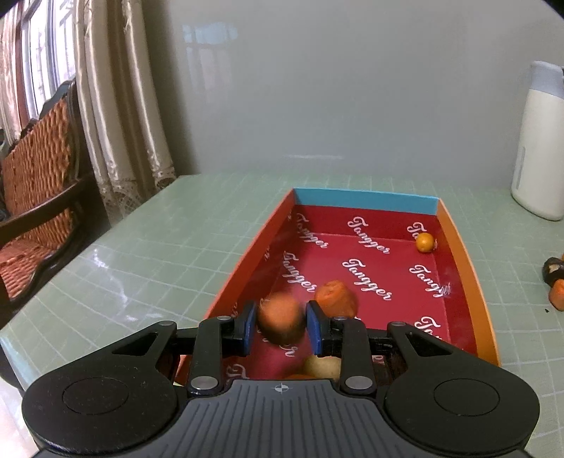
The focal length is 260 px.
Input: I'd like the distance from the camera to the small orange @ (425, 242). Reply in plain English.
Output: 246 millimetres or so.
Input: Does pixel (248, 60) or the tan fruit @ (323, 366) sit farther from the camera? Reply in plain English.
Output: The more distant is pixel (248, 60).
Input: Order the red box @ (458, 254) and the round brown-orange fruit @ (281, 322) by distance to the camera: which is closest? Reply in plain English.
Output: The round brown-orange fruit is nearer the lens.
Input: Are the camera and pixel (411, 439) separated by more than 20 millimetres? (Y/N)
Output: Y
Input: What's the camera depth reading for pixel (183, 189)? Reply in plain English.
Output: Roughly 494 millimetres from the viewpoint.
